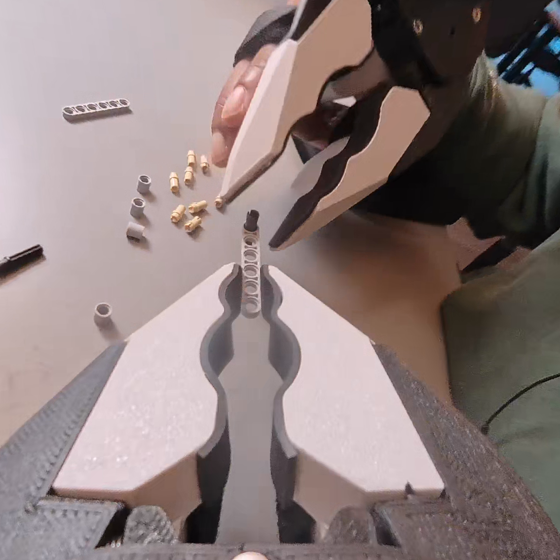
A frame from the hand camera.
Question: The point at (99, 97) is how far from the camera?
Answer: It's about 26.5 cm away.

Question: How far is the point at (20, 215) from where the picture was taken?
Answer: Looks like 18.7 cm.

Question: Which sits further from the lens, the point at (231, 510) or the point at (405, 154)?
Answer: The farther one is the point at (405, 154).

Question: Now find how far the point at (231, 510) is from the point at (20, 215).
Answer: I'd say 16.7 cm.

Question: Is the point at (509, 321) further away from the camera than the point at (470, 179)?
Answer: no

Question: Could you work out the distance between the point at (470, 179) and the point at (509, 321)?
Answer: I'd say 14.9 cm.

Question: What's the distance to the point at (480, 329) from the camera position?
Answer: Roughly 26.7 cm.

